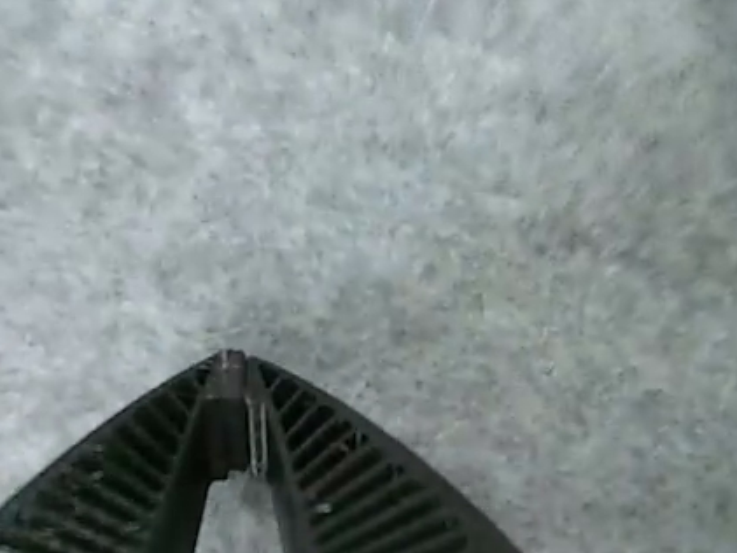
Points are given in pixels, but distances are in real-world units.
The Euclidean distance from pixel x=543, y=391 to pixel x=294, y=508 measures 5.3 cm.
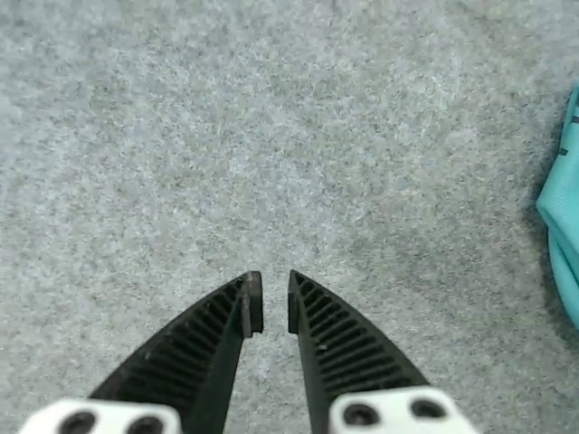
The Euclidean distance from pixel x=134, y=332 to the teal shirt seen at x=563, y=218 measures 20.0 cm.
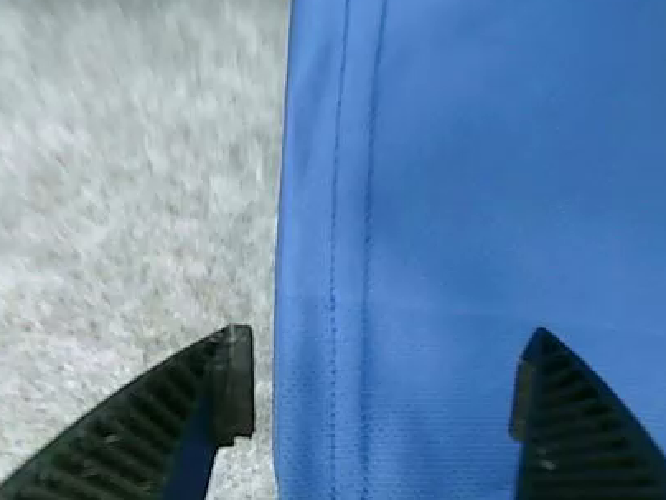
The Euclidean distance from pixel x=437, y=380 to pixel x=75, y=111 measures 9.9 cm.
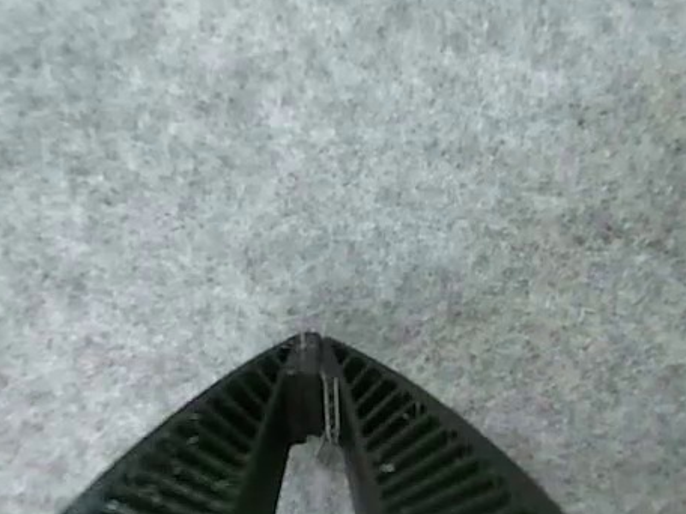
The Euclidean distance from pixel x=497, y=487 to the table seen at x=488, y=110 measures 6.5 cm.
